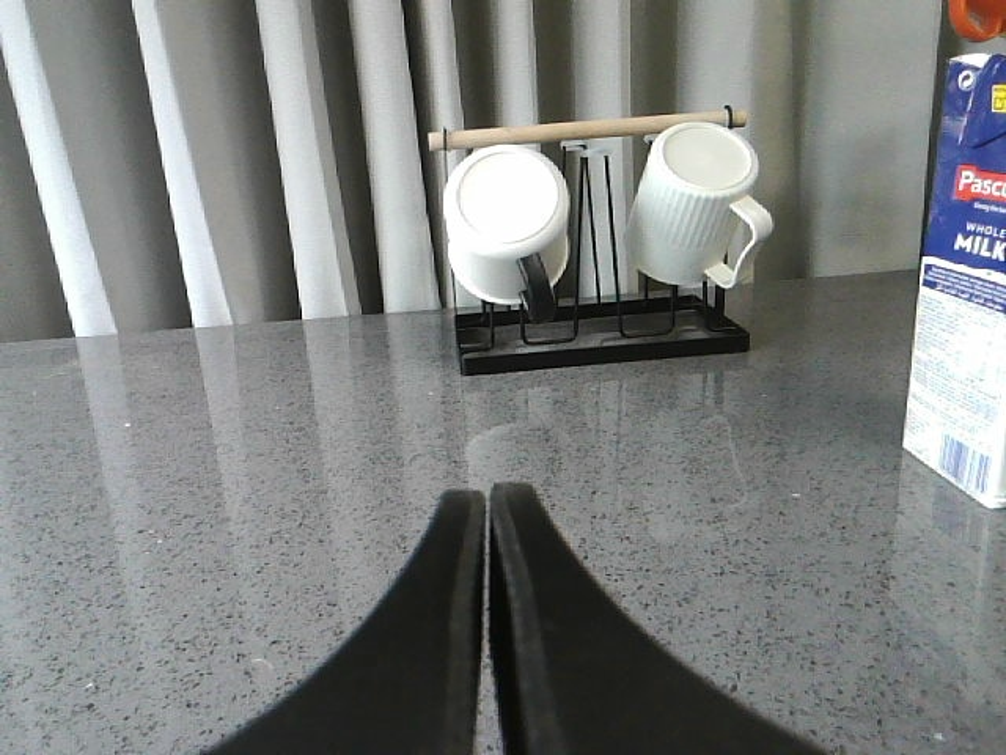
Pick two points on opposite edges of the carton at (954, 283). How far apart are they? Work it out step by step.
Real size ≈ 20.3 cm
Edge pixels: (954, 58), (954, 483)
Size in pixels = 483 - 58 = 425 px
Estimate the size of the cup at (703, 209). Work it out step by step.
Real size ≈ 11.6 cm
Edge pixels: (681, 284), (729, 129)
Size in pixels = √((729 - 681)² + (284 - 129)²) = 162 px
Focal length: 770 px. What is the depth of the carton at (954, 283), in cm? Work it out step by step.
Distance = focal length · real size / size in pixels = 770 · 20.3 / 425 = 36.8 cm
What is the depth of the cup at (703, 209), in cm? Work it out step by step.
Distance = focal length · real size / size in pixels = 770 · 11.6 / 162 = 55.1 cm
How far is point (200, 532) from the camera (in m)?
0.39
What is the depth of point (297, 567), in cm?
35.4
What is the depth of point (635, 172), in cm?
72.2
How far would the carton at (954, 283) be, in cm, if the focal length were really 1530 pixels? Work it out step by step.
Distance = focal length · real size / size in pixels = 1530 · 20.3 / 425 = 73.1 cm
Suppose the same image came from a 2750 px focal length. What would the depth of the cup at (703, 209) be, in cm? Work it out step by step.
Distance = focal length · real size / size in pixels = 2750 · 11.6 / 162 = 196.9 cm
